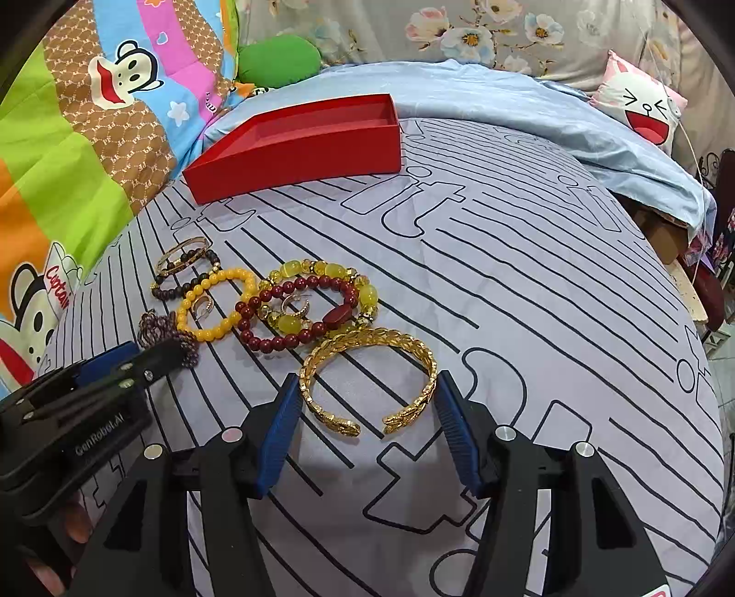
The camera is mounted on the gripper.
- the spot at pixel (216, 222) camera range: 24 cm.
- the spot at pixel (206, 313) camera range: 17 cm.
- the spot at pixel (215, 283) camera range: 19 cm.
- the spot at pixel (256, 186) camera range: 27 cm.
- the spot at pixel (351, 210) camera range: 22 cm.
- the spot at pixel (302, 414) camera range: 12 cm.
